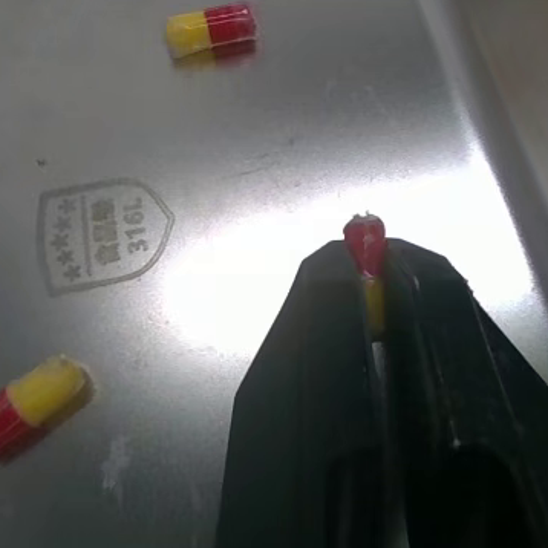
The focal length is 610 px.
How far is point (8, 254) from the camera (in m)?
0.107
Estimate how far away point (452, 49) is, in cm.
12.0
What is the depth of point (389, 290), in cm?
8.8
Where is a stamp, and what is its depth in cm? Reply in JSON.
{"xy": [104, 231], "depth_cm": 10.9}
